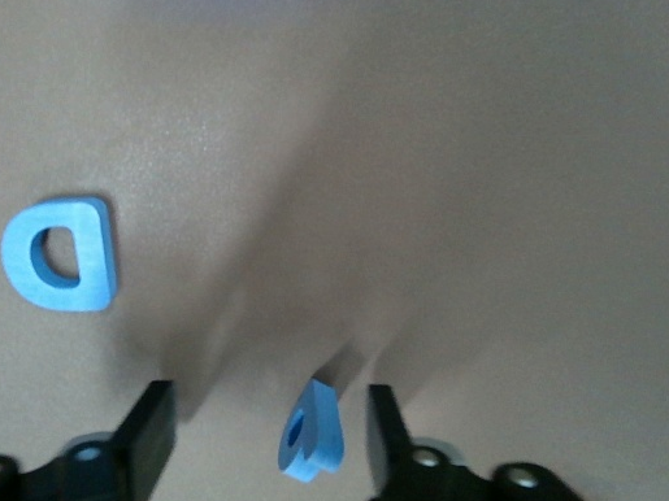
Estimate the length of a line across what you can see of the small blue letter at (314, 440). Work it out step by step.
Real size ≈ 2.6 cm
Opposite edges: (298, 479), (335, 392)
Size in the image = sqrt((335 - 298)^2 + (479 - 392)^2) = 95 px
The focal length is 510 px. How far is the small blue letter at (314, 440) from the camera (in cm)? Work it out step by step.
Depth = focal length * real size / size in the image = 510 * 2.6 / 95 = 14.0 cm
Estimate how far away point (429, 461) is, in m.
0.11
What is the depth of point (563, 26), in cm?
13.3
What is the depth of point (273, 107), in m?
0.14
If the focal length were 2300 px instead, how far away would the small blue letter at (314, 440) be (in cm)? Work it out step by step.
Depth = focal length * real size / size in the image = 2300 * 2.6 / 95 = 62.9 cm
